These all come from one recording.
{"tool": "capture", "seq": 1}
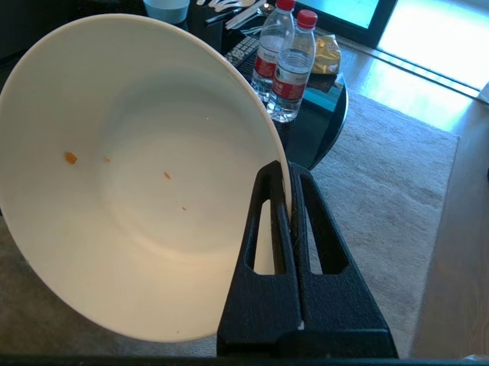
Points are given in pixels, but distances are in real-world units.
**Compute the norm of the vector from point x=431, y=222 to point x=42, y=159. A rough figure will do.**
Approximately 48 inches.

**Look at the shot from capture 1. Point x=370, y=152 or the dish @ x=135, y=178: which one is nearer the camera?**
The dish @ x=135, y=178 is closest.

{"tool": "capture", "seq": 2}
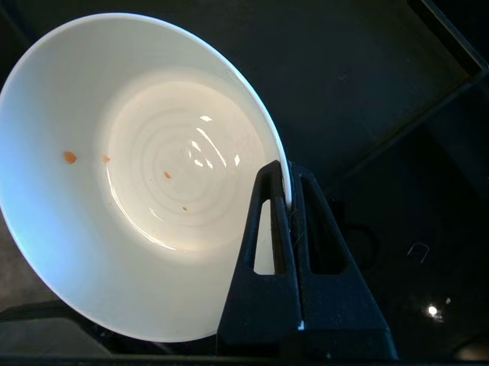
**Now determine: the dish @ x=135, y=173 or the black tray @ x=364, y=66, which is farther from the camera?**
I'd go with the black tray.

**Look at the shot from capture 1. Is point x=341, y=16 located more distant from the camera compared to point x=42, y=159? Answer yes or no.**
Yes

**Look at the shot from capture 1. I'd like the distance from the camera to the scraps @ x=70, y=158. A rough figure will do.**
Its depth is about 7 inches.

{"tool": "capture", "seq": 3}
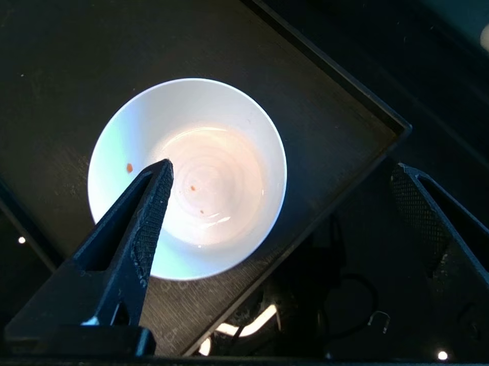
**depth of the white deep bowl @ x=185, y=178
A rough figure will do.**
Close to 9 inches.

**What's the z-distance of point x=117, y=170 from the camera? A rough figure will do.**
9 inches from the camera.

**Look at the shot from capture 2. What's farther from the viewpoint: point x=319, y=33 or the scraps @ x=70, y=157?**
It's point x=319, y=33.

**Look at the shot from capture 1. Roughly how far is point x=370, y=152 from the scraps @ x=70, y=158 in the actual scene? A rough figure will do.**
Close to 50 inches.

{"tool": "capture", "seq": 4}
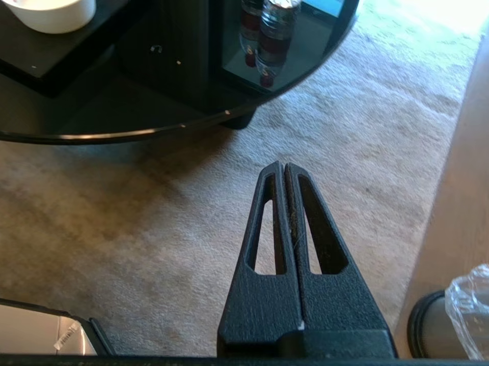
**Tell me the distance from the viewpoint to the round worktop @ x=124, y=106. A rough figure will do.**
It's roughly 17 inches from the lens.

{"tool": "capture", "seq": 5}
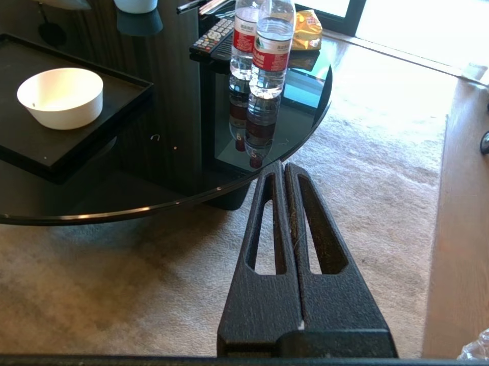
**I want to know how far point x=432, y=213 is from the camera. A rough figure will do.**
Estimated at 41 inches.

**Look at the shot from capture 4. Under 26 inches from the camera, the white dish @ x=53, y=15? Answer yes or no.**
Yes

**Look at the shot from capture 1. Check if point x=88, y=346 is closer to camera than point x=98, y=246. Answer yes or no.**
No

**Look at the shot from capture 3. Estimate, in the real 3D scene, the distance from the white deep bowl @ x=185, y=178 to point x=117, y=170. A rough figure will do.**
Somewhere around 2 inches.

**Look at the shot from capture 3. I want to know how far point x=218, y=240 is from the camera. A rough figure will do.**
Point x=218, y=240 sits about 9 inches away.

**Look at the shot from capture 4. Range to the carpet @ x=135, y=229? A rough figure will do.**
31 inches or so.

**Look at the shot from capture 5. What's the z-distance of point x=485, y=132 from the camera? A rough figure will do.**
53 inches.

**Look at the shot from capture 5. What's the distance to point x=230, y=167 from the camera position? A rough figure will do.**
Its depth is about 20 inches.

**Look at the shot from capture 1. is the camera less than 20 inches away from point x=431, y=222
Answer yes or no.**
No

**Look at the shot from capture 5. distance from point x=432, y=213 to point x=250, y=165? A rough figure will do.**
roughly 32 inches

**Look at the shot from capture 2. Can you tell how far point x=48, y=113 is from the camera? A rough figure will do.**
Close to 6 inches.

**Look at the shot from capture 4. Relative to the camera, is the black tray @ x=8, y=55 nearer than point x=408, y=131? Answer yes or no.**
Yes

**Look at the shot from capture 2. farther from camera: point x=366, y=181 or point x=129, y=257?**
Point x=366, y=181 is the farther one.

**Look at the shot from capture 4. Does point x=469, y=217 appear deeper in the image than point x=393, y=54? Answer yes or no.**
No

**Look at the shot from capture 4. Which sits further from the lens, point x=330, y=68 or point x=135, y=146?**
That's point x=330, y=68.

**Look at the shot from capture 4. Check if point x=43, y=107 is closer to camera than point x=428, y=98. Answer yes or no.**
Yes

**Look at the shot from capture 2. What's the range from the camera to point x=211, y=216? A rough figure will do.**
7 inches, roughly.

